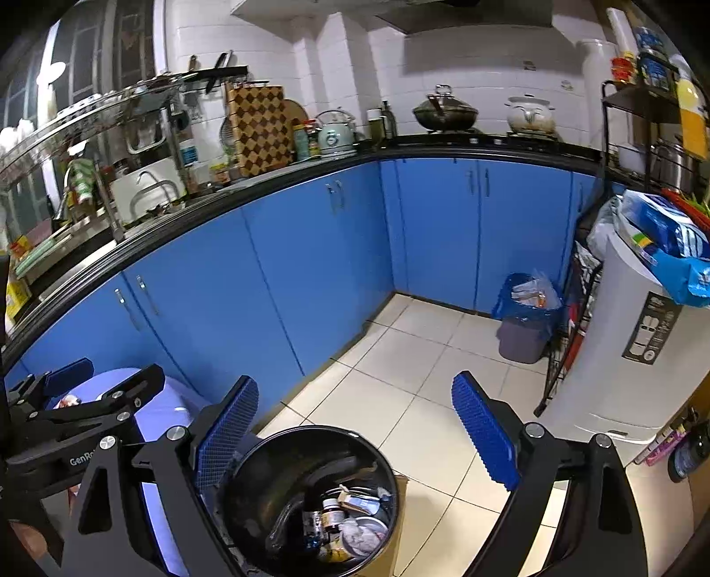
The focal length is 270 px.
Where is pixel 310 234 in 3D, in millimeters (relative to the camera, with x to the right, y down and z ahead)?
(-147, -220, 878)

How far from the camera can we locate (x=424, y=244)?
120.1 centimetres

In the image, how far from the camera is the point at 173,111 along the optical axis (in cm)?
66.6

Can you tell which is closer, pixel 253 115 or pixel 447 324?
pixel 253 115

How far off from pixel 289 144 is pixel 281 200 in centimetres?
61.9

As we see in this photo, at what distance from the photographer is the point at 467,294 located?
1.198 m

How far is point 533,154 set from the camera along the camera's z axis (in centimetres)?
70.8

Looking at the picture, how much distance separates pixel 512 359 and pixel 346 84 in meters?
1.616

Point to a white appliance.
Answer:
(621,346)

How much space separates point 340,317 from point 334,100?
1243mm

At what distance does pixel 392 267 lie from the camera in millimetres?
1392

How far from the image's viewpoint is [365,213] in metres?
1.098

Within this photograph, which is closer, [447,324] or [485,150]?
[485,150]

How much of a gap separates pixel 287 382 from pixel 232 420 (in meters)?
0.933

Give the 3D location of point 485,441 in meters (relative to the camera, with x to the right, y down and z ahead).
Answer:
(0.045, 0.049, 0.078)

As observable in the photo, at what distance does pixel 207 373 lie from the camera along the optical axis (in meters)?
0.681

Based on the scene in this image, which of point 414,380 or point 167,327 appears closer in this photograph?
point 167,327

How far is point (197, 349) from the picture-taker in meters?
0.644
